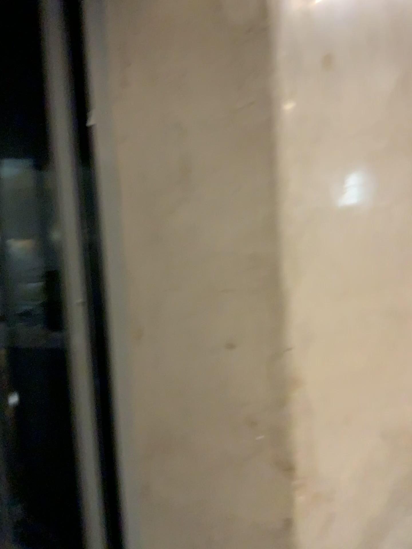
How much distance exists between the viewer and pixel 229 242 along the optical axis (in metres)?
1.38

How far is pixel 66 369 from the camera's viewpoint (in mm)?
1656

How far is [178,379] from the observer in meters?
1.53

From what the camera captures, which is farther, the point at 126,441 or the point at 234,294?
the point at 126,441

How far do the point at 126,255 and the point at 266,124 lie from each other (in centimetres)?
64

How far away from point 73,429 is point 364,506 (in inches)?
42.8

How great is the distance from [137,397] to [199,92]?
1.04 m

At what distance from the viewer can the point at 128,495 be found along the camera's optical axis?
1685 millimetres

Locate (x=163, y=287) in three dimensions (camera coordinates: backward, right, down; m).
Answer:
(-1.52, -0.15, 0.05)

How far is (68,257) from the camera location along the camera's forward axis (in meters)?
1.59

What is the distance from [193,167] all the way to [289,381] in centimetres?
70

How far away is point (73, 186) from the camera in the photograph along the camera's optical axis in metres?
1.57

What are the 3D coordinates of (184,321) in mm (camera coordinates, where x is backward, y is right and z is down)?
(-1492, -72, 158)

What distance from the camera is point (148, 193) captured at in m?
1.51

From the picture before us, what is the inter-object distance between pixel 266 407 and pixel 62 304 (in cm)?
79

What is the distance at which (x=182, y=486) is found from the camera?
1570 mm

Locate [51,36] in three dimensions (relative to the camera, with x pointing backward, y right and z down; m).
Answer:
(-1.52, -0.51, -0.78)

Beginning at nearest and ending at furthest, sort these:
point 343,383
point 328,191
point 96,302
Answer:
1. point 328,191
2. point 343,383
3. point 96,302

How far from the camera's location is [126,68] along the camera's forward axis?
150 cm

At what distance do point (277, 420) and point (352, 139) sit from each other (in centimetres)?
94

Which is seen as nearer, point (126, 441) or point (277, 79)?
point (277, 79)

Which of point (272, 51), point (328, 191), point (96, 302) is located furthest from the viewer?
point (96, 302)

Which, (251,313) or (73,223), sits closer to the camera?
(251,313)
